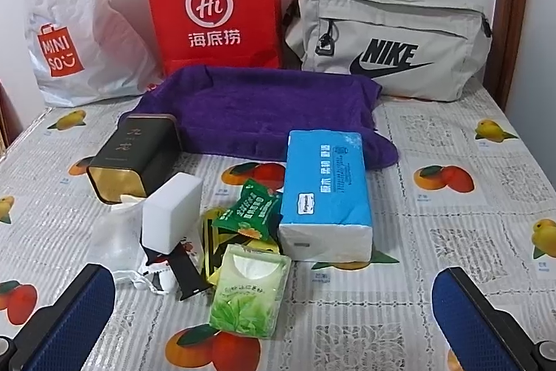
Trimming one side off the image so that the white foam block seen at (173, 209) is cut out, which side goes, the left or right?
Left
Scrolling through this picture from its upper end, which of the green snack sachet seen at (251, 286) or the white foam block seen at (173, 209) do you come across first?
The white foam block
